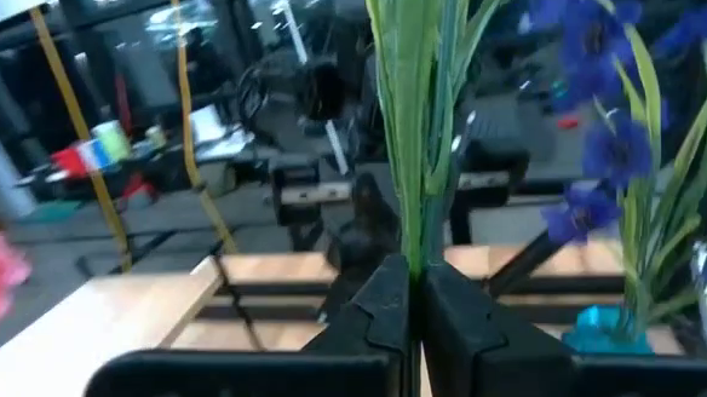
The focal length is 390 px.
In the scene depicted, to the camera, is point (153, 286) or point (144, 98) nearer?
point (153, 286)

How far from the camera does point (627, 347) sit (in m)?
0.272

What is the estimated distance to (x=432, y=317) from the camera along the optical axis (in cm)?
8.3

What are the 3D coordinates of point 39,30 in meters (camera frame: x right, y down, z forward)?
(-2.634, -1.406, 3.384)

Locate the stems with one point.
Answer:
[415, 128]

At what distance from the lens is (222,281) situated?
455 millimetres

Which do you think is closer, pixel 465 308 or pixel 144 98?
pixel 465 308

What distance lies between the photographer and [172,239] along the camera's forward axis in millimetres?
3003

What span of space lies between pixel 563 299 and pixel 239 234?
8.309ft

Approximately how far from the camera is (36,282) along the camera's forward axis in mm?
2830

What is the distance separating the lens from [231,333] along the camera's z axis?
573 mm

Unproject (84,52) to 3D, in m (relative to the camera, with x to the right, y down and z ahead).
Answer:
(-2.334, -1.264, 3.476)

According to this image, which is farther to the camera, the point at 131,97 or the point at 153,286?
the point at 131,97

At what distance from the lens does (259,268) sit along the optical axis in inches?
27.72

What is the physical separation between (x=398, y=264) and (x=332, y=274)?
1.799ft

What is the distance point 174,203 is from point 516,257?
369.5 cm

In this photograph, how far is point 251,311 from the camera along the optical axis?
0.600m
